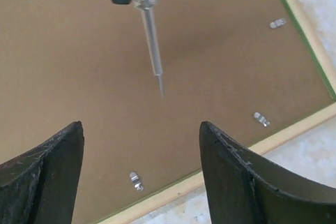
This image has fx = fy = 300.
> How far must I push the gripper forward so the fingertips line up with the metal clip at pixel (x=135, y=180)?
59 millimeters.
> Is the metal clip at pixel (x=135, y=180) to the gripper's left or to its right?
Left.
